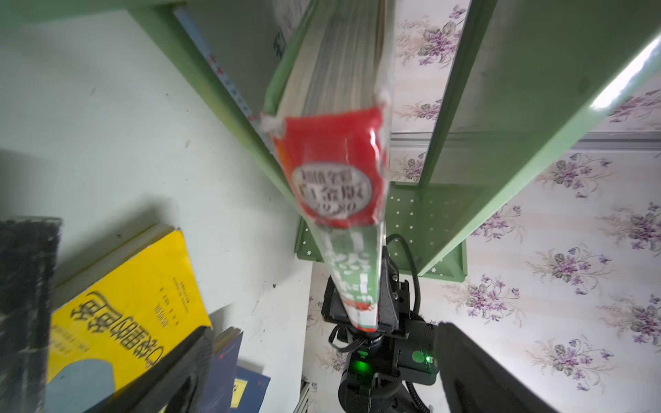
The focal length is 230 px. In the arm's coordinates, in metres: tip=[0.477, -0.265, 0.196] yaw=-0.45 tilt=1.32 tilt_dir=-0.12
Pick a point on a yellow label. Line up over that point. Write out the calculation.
Yellow label: at (239, 383)
Where the gripper would land: (38, 280)
Gap right in the image ≈ 0.170 m
Gap up in the image ≈ -0.226 m
Image right, in the arm's axes = (cos(yaw), sin(yaw)) = (cos(-0.45), sin(-0.45)) = (0.900, -0.435)
Image up, in the arm's axes = (-sin(yaw), cos(yaw)) = (0.435, 0.900)
Move = gap right × image right + gap up × image up = 0.170 × (0.900, -0.435) + (-0.226) × (0.435, 0.900) = (0.055, -0.277) m
Goal = tip + move = (0.477, -0.265) + (0.055, -0.277) = (0.532, -0.542) m
Distance to move = √(0.055² + (-0.277)²) = 0.282 m
Lined up before the move (within 0.02 m)? 0.282 ≥ 0.02, so no
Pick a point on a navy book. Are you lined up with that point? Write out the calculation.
Navy book: at (217, 396)
Where the gripper would land: (38, 280)
Gap right in the image ≈ 0.115 m
Gap up in the image ≈ -0.188 m
Image right, in the arm's axes = (cos(yaw), sin(yaw)) = (cos(-0.45), sin(-0.45)) = (0.900, -0.435)
Image up, in the arm's axes = (-sin(yaw), cos(yaw)) = (0.435, 0.900)
Move = gap right × image right + gap up × image up = 0.115 × (0.900, -0.435) + (-0.188) × (0.435, 0.900) = (0.022, -0.219) m
Goal = tip + move = (0.477, -0.265) + (0.022, -0.219) = (0.499, -0.484) m
Distance to move = √(0.022² + (-0.219)²) = 0.220 m
Lined up (within 0.02 m)? 0.220 ≥ 0.02, so no
